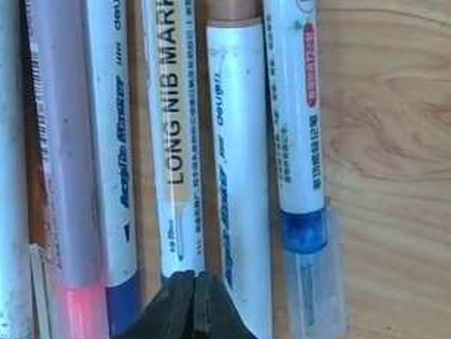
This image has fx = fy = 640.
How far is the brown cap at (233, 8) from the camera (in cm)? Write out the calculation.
True span ≈ 1.1 cm
Edge pixels: (211, 8), (260, 8)
Span in the image = 260 - 211 = 49 px
Distance = focal length · true span / span in the image = 640 · 1.1 / 49 = 14.4 cm
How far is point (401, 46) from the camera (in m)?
0.152
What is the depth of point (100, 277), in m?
0.156
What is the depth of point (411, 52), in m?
0.152
